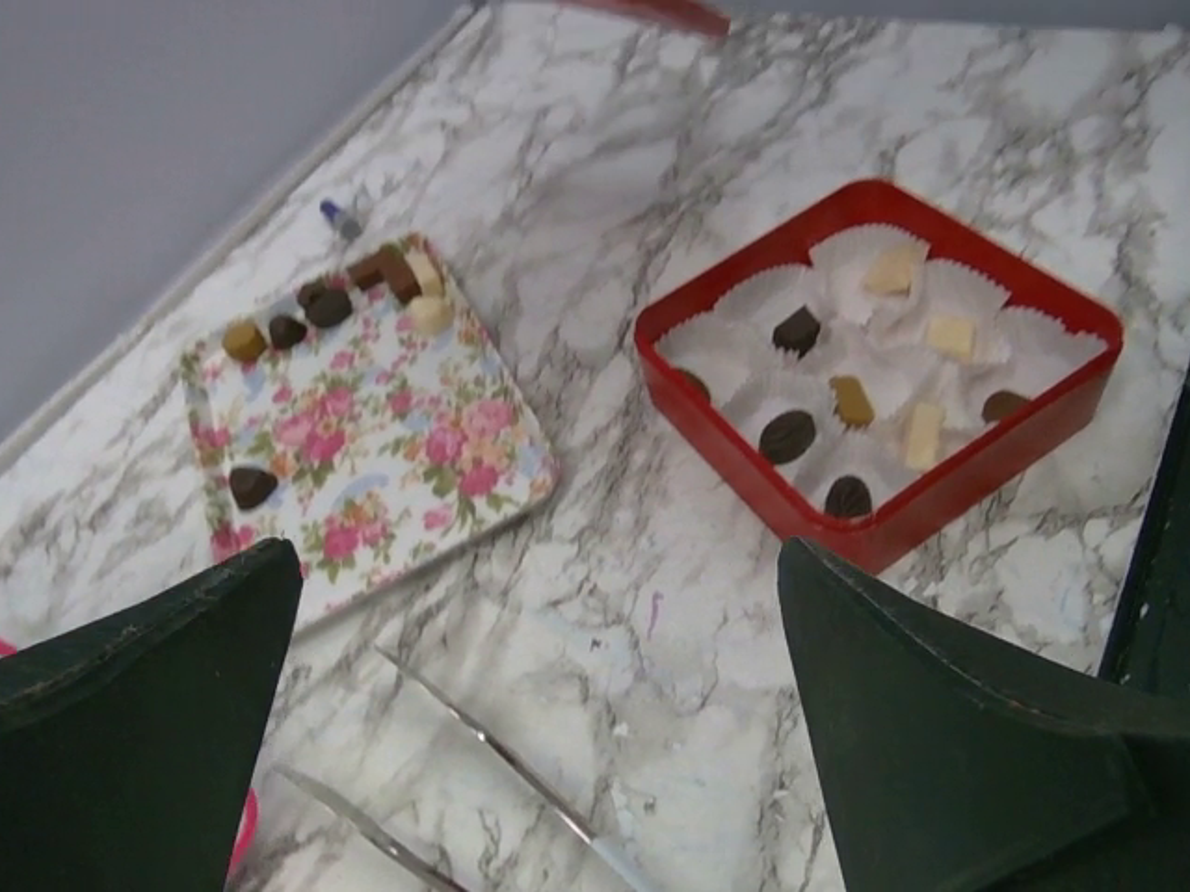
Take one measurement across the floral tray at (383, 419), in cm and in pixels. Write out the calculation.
True size ≈ 21.6 cm
Edges: (206, 510), (498, 355)
Size in the image = sqrt((498 - 206)^2 + (510 - 355)^2) = 331 px
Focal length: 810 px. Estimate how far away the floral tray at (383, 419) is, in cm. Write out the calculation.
Depth = focal length * true size / size in the image = 810 * 21.6 / 331 = 52.9 cm
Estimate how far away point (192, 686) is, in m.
0.11
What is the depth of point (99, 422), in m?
0.62
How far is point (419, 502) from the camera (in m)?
0.49
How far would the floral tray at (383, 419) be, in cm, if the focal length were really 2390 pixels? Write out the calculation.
Depth = focal length * true size / size in the image = 2390 * 21.6 / 331 = 156.0 cm
